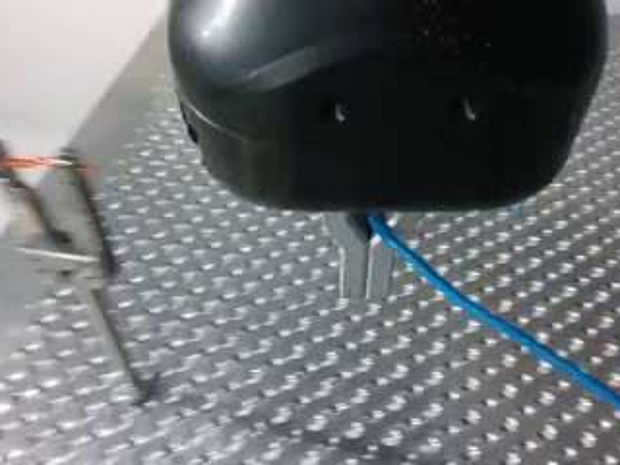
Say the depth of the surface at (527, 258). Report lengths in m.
About 0.394 m from the camera.
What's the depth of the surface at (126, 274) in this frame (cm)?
I'd estimate 38.0 cm.
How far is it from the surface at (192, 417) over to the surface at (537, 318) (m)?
approx 0.212 m
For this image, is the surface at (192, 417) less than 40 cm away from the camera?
Yep.
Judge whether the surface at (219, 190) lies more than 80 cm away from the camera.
Nope.
